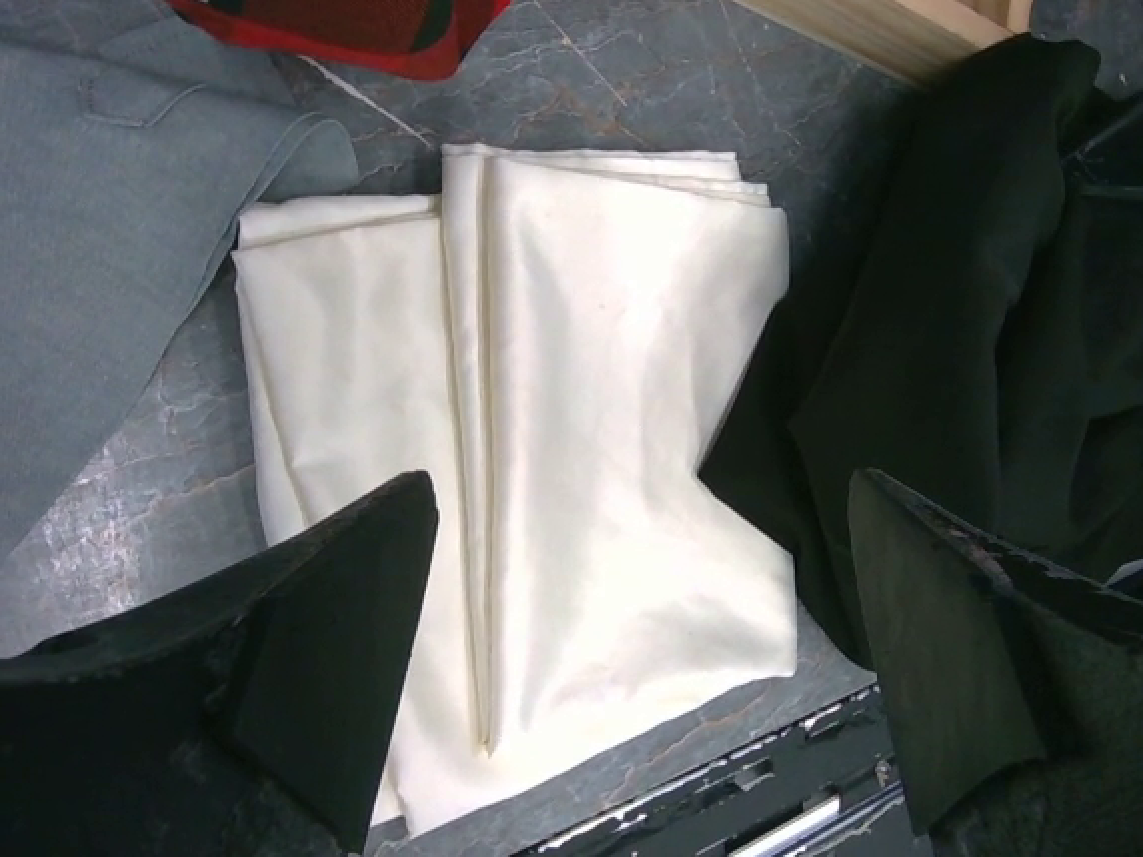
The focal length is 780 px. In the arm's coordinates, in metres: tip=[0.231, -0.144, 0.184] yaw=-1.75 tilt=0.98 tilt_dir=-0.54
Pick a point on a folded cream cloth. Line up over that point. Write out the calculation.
Folded cream cloth: pixel (600, 424)
Going straight down, the gripper lands at: (438, 440)
Error right in the image ≈ 0.064 m
Error up in the image ≈ 0.005 m
Image right, in the arm's axes = (cos(yaw), sin(yaw)) = (cos(-1.75), sin(-1.75)) = (-0.178, -0.984)
Image up, in the arm's axes = (-sin(yaw), cos(yaw)) = (0.984, -0.178)
Move = error right × image right + error up × image up = 0.064 × (-0.178, -0.984) + 0.005 × (0.984, -0.178) = (-0.006, -0.064) m
New position = tip + move = (0.231, -0.144) + (-0.006, -0.064) = (0.225, -0.208) m
Length of the move = √((-0.006)² + (-0.064)²) = 0.064 m
Lined up before moving (within 0.02 m)? 0.064 ≥ 0.02, so no
